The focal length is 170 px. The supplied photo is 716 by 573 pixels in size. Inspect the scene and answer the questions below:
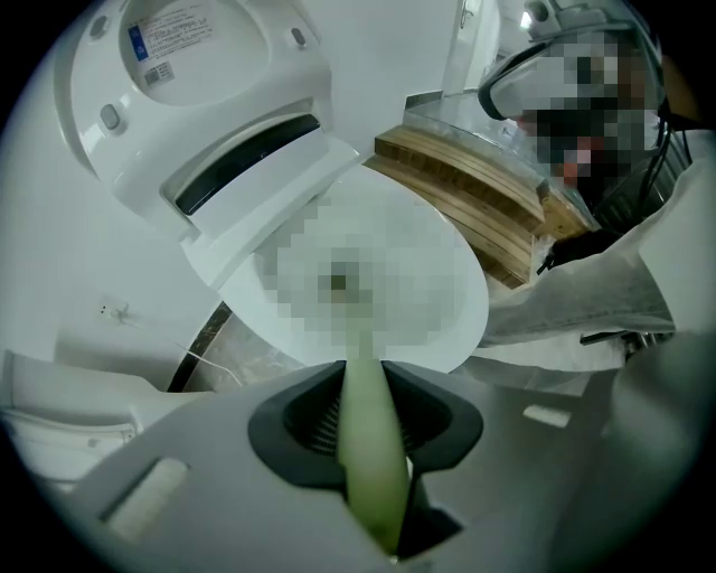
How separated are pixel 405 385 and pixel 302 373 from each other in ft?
0.196

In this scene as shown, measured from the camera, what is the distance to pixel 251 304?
0.234 meters

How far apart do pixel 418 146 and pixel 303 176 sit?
840 millimetres

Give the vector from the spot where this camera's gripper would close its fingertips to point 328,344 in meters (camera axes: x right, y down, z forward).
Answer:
(-0.050, 0.026, 0.104)

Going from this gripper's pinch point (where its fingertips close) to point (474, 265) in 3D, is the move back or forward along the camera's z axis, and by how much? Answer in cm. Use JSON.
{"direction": "forward", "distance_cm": 14.7}

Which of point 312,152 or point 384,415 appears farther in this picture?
point 312,152

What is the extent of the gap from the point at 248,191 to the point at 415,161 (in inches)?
35.46

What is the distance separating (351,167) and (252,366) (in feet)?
2.472

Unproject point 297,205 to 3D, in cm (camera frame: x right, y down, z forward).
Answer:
(-12.0, -14.9, 29.2)

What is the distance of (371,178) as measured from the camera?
342mm

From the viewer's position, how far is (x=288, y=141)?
0.764 ft

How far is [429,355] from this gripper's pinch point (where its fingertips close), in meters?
0.141

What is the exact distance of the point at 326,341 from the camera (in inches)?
8.46

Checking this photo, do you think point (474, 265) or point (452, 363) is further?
point (474, 265)

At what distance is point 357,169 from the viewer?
349 millimetres

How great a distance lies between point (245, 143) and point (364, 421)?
0.376 metres

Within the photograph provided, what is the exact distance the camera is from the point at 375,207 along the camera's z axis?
0.346 meters

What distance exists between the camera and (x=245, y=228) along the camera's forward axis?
0.245 metres

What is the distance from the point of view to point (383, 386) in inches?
3.73

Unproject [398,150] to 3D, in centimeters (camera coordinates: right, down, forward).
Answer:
(21.3, -74.0, 78.1)

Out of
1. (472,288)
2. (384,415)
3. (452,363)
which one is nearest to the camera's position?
(384,415)

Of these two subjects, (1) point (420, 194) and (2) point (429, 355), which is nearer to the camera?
(2) point (429, 355)

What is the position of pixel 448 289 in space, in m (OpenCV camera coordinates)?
(0.143, 0.009, 0.257)

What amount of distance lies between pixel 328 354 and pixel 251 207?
26.7 cm

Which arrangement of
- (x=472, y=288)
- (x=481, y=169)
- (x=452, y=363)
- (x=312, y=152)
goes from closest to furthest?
(x=452, y=363), (x=472, y=288), (x=312, y=152), (x=481, y=169)

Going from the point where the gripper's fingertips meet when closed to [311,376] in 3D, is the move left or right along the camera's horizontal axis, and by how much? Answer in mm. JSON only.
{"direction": "left", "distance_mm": 36}

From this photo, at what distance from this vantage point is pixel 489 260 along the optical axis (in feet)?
2.106
